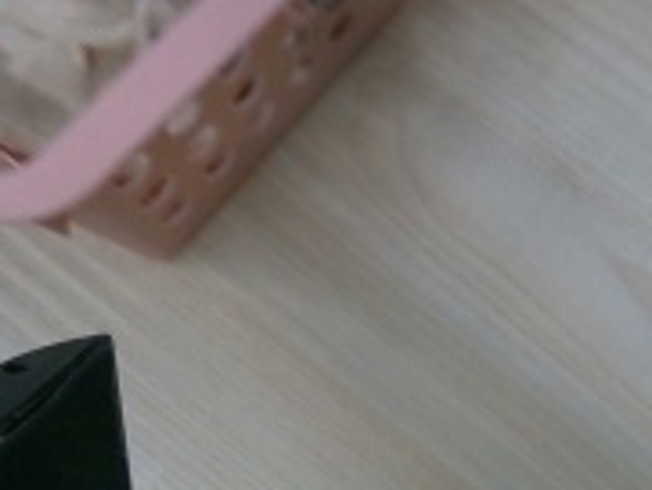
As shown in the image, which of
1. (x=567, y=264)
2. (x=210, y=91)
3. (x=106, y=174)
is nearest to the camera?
(x=106, y=174)

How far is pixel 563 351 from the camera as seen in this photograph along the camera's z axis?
196 millimetres

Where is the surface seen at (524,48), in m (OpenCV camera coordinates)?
(0.055, -0.054, 0.216)

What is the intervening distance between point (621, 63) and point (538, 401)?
0.315 ft

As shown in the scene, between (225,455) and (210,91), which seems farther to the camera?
(225,455)

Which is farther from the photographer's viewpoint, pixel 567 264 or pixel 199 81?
pixel 567 264

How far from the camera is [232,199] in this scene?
21.6 cm

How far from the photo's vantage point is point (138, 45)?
185 mm

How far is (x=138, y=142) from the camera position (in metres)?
0.13

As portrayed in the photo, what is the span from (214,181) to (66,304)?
0.176 feet

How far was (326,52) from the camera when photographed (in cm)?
20.0

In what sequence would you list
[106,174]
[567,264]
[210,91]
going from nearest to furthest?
[106,174]
[210,91]
[567,264]

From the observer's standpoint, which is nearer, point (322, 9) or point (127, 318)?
point (322, 9)

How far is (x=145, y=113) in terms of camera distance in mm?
133

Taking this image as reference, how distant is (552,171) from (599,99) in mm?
25

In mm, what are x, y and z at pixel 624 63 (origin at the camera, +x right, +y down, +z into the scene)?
(83, -50, 211)

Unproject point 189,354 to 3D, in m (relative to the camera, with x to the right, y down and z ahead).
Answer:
(-0.035, 0.029, 0.208)

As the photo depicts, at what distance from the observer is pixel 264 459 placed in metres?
0.20

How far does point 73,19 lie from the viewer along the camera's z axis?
0.20 meters

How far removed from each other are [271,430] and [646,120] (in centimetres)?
13.0

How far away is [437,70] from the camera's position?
0.713 feet

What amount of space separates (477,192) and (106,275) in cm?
10.0

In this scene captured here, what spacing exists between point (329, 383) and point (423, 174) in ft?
0.20
